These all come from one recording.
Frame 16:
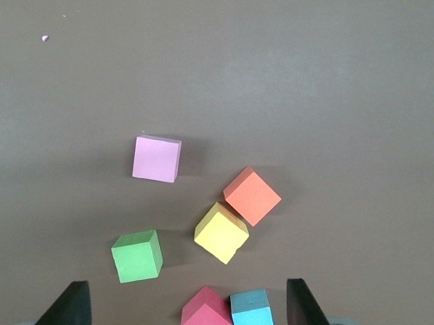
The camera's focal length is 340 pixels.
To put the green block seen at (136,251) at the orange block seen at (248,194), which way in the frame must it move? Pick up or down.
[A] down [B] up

[B] up

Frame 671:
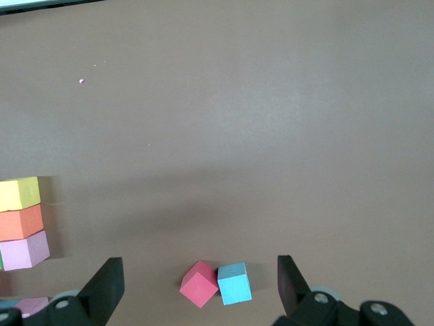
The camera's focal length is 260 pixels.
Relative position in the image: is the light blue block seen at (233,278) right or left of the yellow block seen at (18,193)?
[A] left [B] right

[B] right

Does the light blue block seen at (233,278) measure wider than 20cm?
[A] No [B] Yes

[A] No

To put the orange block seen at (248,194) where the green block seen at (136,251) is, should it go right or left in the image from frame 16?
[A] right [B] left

[B] left

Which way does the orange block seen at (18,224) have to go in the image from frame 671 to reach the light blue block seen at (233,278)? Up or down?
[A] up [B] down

[B] down

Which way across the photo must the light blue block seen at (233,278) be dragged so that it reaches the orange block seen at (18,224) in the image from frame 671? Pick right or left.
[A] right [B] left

[B] left

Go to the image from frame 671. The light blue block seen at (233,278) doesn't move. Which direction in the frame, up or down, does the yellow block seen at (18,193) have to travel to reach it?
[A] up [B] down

[B] down

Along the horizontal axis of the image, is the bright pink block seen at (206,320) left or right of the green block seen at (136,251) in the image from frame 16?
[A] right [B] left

[A] right

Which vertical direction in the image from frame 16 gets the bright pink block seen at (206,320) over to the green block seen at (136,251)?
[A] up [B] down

[A] up

